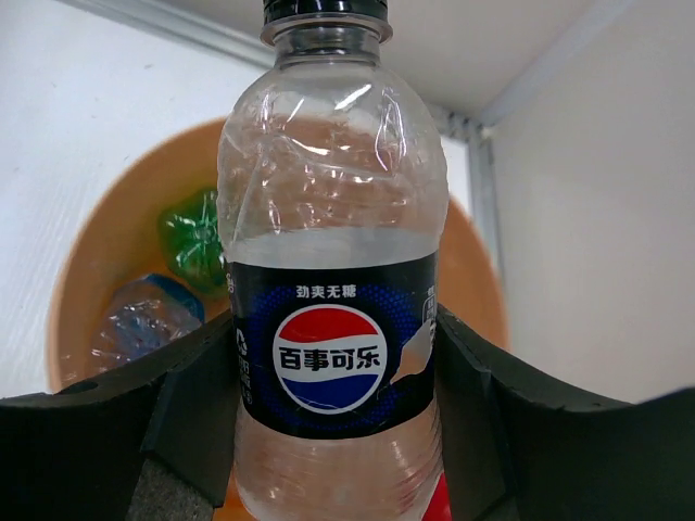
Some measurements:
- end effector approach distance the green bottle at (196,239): 85 mm
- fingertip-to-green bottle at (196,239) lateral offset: left: 88 mm
